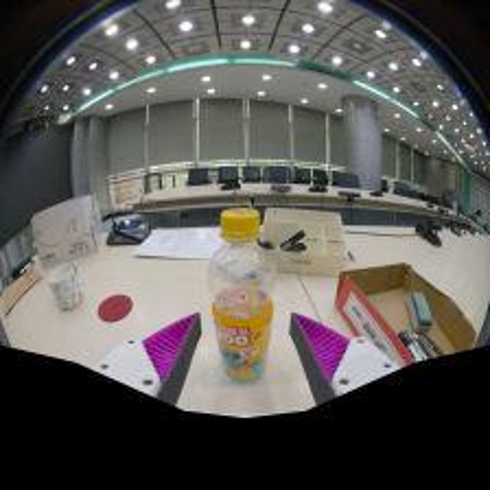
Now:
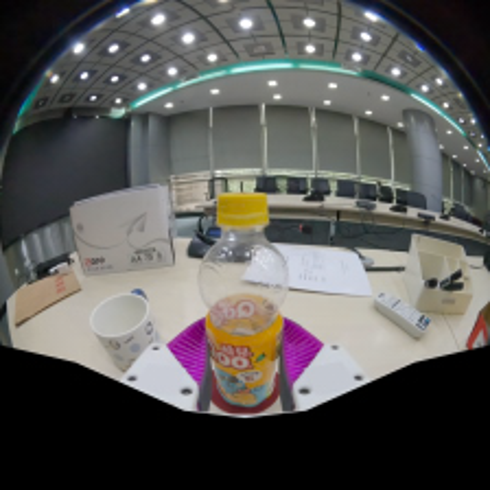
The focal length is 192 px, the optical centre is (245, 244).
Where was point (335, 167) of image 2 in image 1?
[268, 154]
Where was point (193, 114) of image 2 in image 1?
[131, 113]
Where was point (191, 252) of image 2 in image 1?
[109, 242]
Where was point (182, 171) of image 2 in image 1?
[119, 170]
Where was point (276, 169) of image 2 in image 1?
[208, 161]
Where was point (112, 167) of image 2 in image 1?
[58, 173]
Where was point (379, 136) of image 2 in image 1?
[315, 123]
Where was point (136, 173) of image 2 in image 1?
[78, 176]
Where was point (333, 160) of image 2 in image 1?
[265, 148]
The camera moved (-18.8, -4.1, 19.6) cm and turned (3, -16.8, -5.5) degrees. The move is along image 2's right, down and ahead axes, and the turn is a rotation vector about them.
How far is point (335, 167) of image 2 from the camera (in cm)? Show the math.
Match in image 1: (268, 154)
Lens distortion: too large to triangulate
Estimated depth ≈ 463.0 cm
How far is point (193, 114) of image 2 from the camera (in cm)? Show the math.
Match in image 1: (131, 113)
Lens distortion: too large to triangulate
Estimated depth ≈ 433.9 cm
